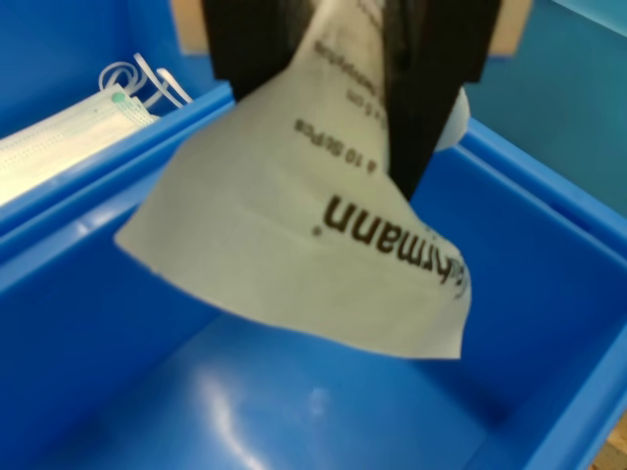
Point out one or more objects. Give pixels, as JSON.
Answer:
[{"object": "packet", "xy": [305, 236]}]

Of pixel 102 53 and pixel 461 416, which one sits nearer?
pixel 461 416

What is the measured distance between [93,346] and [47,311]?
3.8 cm

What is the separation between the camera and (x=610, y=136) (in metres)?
0.33

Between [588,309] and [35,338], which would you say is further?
[588,309]

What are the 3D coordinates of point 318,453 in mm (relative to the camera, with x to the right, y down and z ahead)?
(1, 92, 252)

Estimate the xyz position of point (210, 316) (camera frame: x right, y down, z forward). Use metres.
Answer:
(-0.049, 0.038, 0.278)

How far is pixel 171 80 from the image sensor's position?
30.9 cm

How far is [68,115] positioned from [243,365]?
0.17 m

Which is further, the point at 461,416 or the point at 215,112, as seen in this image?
the point at 461,416

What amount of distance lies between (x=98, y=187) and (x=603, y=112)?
0.888 ft

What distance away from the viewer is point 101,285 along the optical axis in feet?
0.63

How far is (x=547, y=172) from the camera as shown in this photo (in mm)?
198

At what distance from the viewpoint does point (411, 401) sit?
0.27 meters

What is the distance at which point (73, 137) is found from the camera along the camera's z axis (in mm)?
317

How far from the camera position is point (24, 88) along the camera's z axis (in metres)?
0.31

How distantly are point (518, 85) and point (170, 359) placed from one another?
0.809 ft

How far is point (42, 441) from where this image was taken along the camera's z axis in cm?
23.0
